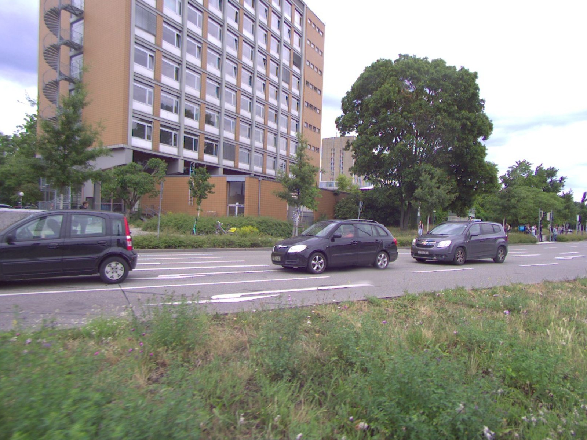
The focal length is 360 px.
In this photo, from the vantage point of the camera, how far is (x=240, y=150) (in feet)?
176

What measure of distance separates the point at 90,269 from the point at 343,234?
6565mm

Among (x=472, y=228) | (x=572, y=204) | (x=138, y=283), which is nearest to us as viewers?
(x=138, y=283)

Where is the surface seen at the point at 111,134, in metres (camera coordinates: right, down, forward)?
(-18.20, -8.25, 35.24)

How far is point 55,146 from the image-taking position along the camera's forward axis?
46.6ft

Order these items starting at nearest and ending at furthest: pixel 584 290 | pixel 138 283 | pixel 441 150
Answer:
pixel 138 283 < pixel 584 290 < pixel 441 150

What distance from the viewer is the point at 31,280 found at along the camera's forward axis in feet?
22.8

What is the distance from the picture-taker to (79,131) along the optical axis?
14551 millimetres

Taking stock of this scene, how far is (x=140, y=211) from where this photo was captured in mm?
35366

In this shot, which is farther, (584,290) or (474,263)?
(474,263)

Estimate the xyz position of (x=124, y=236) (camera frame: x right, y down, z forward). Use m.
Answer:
(-3.61, 0.33, 7.55)

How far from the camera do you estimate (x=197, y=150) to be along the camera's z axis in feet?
144

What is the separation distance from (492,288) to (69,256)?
8223 millimetres

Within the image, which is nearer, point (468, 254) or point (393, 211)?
point (468, 254)

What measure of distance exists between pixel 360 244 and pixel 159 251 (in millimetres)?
8112

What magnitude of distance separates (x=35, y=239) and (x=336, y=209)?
1631 inches

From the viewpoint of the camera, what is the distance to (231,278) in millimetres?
8010

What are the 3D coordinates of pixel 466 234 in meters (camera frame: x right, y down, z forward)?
(6.46, 0.51, 13.88)

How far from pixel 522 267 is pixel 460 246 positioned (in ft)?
6.62

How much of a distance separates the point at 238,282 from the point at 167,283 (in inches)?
56.9

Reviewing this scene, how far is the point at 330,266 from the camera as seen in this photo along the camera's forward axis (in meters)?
10.9

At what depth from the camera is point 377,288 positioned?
7.25 meters
